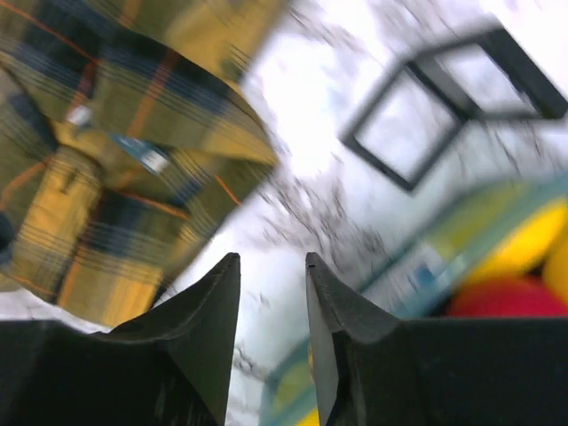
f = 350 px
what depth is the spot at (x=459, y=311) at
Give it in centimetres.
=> 22.5
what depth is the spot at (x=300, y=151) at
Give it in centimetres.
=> 24.6
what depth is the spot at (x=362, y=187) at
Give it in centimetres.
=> 26.2
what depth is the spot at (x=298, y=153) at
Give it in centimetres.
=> 24.6
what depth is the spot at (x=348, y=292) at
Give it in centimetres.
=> 9.8
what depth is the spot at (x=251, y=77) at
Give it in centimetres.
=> 22.4
